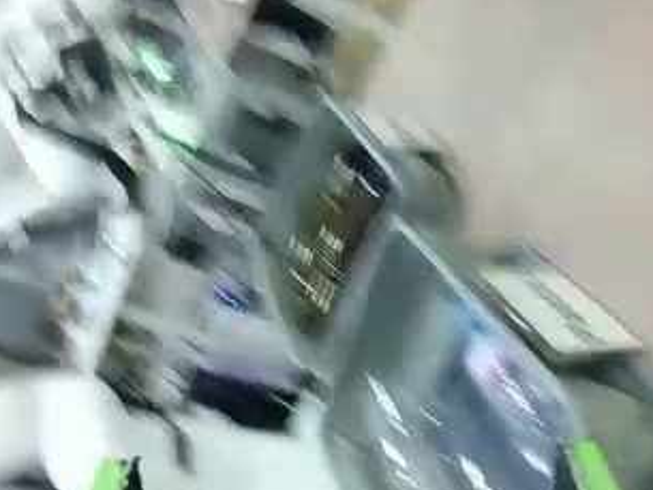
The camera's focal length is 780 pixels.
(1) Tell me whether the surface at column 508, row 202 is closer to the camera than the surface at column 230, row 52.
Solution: yep
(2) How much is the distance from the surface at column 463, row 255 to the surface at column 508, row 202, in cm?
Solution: ~12.5 cm
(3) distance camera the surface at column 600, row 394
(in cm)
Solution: ~40.7 cm
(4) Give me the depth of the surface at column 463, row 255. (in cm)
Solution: ~57.5 cm
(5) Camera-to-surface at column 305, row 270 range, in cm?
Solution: ~94.8 cm
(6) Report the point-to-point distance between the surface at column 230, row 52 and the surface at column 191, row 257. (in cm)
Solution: ~73.6 cm
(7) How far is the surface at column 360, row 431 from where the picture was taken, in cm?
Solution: ~68.2 cm
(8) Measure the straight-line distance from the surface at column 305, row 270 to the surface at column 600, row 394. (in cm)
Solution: ~57.2 cm
